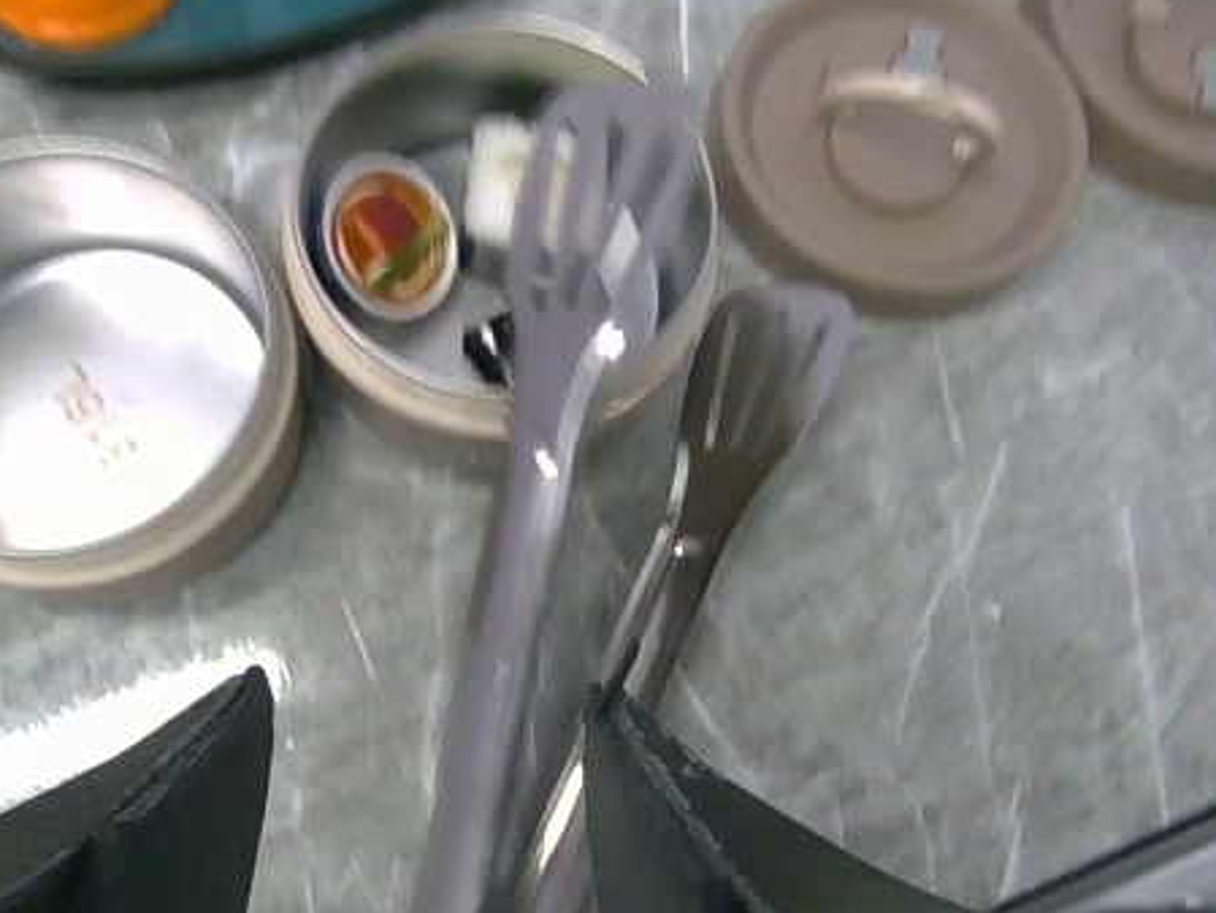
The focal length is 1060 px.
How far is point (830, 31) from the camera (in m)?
0.337
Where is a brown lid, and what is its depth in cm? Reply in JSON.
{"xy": [895, 117], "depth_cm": 32.5}
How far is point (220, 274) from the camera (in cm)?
30.6
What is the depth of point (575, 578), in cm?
30.7
